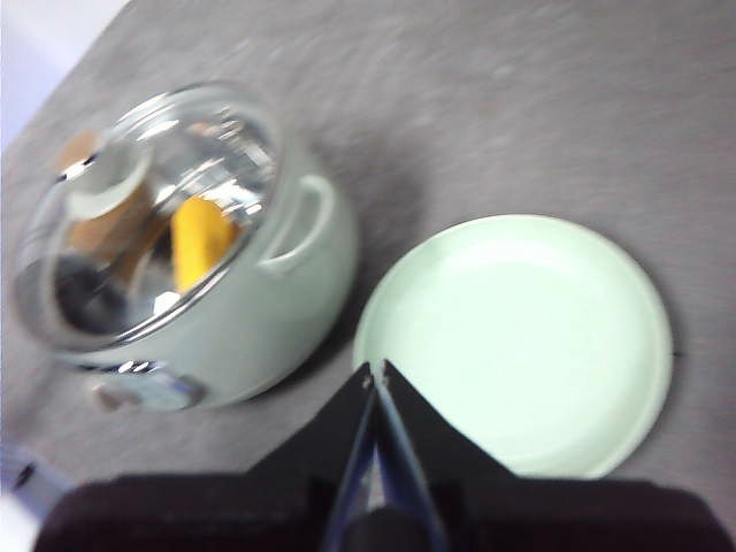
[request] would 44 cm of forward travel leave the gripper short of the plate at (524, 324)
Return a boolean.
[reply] False
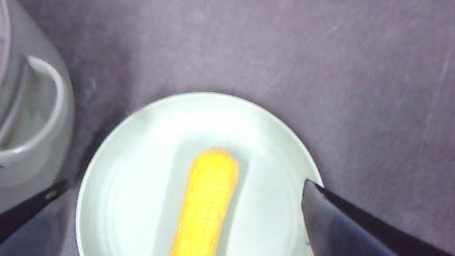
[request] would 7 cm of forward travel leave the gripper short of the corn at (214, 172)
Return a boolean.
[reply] True
